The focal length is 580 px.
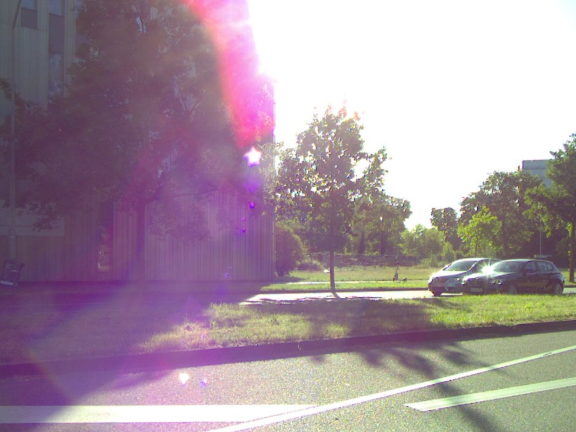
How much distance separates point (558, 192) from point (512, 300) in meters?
27.8

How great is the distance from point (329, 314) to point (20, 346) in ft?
18.0

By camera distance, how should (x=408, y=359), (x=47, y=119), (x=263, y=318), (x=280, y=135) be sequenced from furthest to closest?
(x=280, y=135) > (x=47, y=119) > (x=263, y=318) > (x=408, y=359)

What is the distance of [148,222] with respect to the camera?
30509 mm

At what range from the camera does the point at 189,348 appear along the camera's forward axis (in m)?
7.35

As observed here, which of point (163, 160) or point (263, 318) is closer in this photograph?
point (263, 318)

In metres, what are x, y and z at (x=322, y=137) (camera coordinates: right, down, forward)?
(1.54, -3.57, 28.05)

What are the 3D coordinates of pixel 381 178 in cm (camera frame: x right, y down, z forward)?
(464, -182, 3003)

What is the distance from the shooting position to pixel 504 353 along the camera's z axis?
8375 millimetres

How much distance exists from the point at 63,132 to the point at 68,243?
9.58 m

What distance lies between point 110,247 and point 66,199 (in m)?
8.55

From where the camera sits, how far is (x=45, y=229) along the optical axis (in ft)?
89.5

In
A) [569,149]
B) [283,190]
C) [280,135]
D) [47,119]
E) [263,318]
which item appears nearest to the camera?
[263,318]

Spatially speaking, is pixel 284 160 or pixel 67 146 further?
pixel 284 160

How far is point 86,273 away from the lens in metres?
28.5

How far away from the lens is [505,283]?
21003mm

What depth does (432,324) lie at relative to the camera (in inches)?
399

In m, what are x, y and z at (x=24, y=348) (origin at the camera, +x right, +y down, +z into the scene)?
(-3.07, 1.47, 6.42)

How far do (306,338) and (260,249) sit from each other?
26.4 metres

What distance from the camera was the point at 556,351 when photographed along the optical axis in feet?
28.4

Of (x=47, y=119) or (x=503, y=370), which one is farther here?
(x=47, y=119)

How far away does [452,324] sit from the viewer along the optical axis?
34.4 feet

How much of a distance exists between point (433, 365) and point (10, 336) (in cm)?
542
